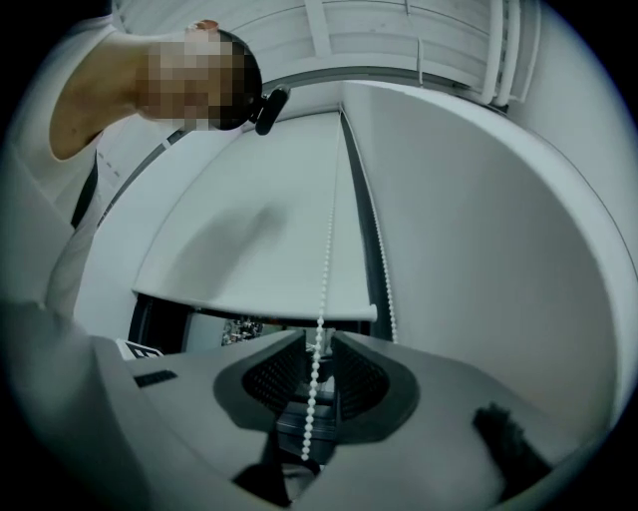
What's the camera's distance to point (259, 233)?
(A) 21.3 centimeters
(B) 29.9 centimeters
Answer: B
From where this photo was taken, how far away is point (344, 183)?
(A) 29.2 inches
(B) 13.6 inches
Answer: B
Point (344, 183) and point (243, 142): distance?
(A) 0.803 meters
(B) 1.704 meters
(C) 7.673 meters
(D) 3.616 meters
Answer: A
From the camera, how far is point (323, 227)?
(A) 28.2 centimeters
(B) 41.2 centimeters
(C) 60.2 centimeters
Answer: A
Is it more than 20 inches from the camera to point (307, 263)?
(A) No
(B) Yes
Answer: A
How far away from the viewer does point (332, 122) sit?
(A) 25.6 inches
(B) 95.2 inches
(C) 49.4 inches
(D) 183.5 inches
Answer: A
